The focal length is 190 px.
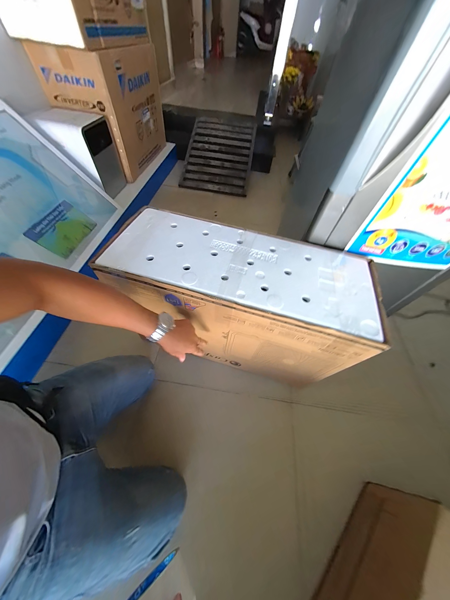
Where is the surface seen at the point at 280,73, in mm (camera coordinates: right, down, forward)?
(550, -2253, 1901)

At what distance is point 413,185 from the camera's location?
1.449 ft

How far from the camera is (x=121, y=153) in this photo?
1.304 metres

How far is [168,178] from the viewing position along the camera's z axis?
6.282 feet

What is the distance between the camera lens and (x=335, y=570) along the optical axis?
531 mm

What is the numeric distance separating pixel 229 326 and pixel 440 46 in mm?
633

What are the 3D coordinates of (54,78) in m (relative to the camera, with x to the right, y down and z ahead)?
(-0.926, -1.204, 1.041)

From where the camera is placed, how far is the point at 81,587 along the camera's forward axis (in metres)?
0.365

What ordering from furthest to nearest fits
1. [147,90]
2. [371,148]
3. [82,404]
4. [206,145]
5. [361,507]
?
1. [206,145]
2. [147,90]
3. [361,507]
4. [82,404]
5. [371,148]

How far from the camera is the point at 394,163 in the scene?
420 millimetres

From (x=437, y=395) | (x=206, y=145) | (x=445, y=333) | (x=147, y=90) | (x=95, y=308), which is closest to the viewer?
(x=95, y=308)

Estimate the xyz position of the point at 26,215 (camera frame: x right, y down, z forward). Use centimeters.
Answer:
(-86.7, -36.8, 83.5)

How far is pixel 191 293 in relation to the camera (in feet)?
1.575

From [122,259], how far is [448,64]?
0.726 metres

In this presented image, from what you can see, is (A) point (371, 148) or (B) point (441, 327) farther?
(B) point (441, 327)

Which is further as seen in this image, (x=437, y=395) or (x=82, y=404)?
(x=437, y=395)

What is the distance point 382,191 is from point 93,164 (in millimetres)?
1435

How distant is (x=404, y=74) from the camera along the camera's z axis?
1.086 feet

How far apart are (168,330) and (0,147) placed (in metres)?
1.167

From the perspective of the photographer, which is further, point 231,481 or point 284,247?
point 231,481

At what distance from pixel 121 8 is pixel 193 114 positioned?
0.950m

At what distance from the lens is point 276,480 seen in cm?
70.5

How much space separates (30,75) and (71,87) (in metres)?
0.204
